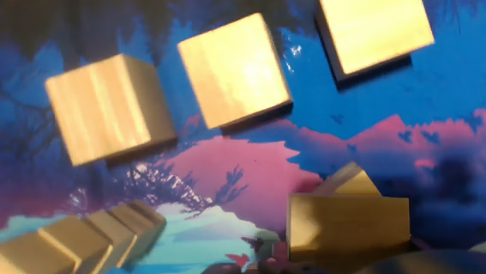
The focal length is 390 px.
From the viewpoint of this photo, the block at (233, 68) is 25.7 centimeters away.
